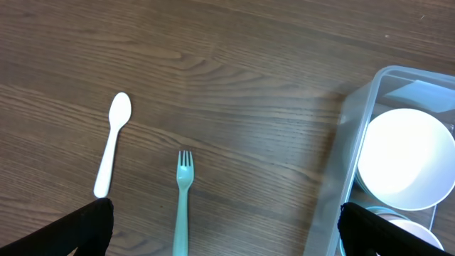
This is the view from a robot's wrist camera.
[INFO] the light blue fork/the container located at (403,87) closer to jaws: the light blue fork
[INFO] claw tip to the white bowl located at (407,160) distance: 321 millimetres
